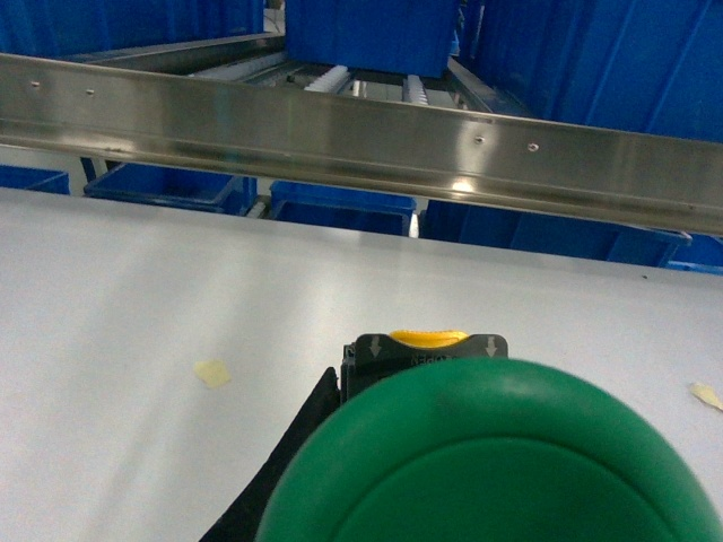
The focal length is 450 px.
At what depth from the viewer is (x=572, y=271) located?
0.572m

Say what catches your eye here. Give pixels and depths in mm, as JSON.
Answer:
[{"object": "green button", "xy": [486, 453], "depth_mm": 62}]

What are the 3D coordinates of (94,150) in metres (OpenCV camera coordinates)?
(-0.307, -0.145, 0.506)

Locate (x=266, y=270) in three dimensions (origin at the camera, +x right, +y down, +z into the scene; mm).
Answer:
(-117, -11, 514)

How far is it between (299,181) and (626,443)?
1.595 feet

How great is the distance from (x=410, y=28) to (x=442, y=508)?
0.938 meters

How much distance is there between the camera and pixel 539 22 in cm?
56.8

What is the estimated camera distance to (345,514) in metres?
0.061

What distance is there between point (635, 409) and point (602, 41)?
0.351m

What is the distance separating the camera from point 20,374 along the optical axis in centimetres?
37.9

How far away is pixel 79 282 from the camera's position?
469 millimetres

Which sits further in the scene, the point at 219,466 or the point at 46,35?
the point at 46,35

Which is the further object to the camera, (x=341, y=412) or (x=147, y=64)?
(x=147, y=64)

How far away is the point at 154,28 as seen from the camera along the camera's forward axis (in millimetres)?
683

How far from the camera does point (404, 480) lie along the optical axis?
0.062 metres

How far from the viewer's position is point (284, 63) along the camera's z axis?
88.7cm

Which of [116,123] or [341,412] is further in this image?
[116,123]

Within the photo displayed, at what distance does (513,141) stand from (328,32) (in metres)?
0.570
